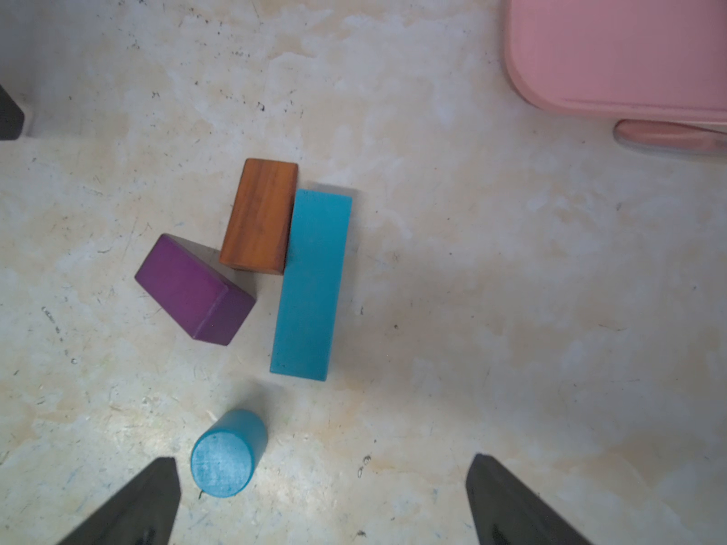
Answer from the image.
Query: Jaw opening for the brown block located at (260, 216) (centimeters)? Digits only.
Result: 3.1
Query: Is the purple wedge located at (193, 289)'s width under 1.4 centimeters? True or false?
Result: False
Query: The teal bar located at (310, 283) and the purple wedge located at (193, 289): distance (centimeters)? Digits only.
Result: 5.8
